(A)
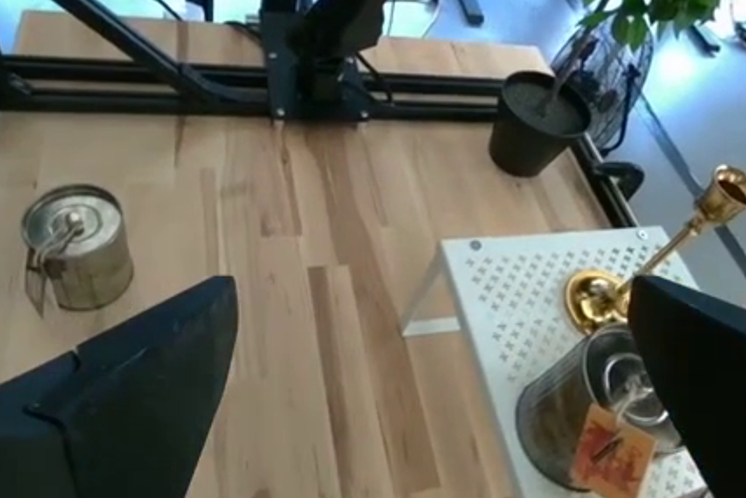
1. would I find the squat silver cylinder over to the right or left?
left
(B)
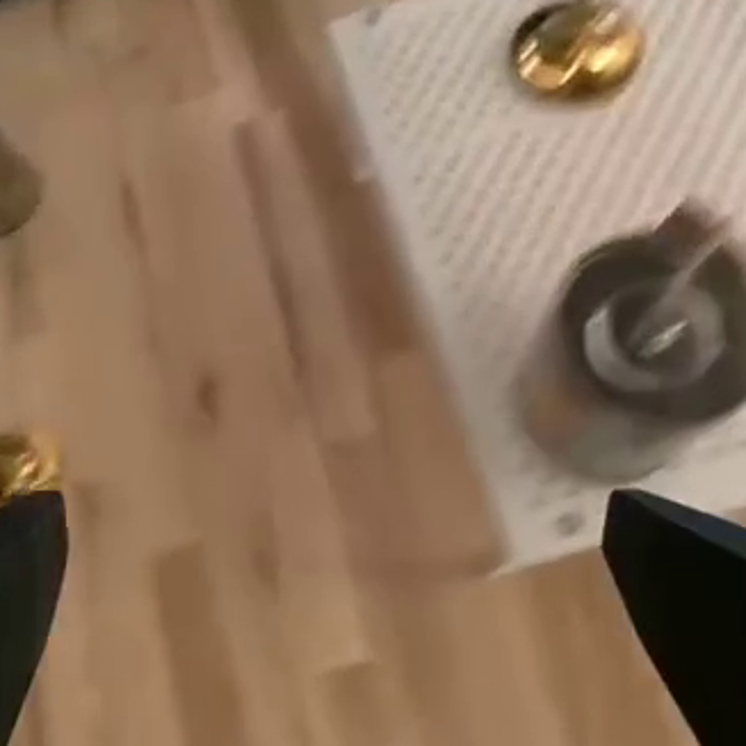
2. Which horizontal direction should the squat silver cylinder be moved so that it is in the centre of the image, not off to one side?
left
